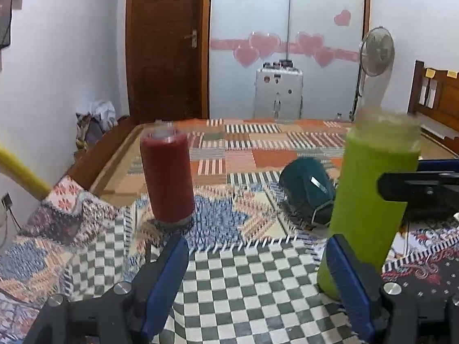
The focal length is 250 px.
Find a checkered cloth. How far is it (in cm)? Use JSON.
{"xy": [253, 311], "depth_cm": 21.1}
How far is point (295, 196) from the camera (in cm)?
33.6
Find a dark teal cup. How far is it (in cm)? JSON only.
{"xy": [309, 193], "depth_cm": 31.7}
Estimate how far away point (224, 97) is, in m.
2.15
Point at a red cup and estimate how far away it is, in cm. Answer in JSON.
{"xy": [168, 177], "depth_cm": 27.6}
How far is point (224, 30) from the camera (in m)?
1.88
